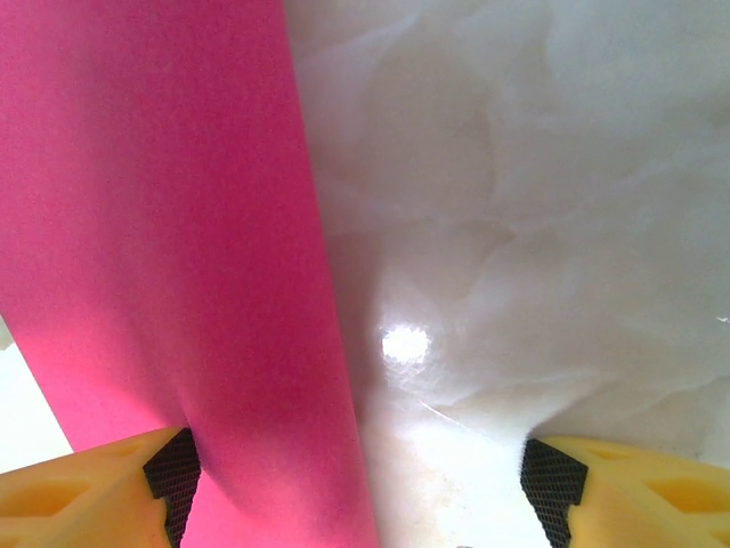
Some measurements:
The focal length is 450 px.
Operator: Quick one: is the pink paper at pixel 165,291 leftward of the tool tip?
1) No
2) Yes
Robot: 2
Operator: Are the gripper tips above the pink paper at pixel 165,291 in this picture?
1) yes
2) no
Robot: 2
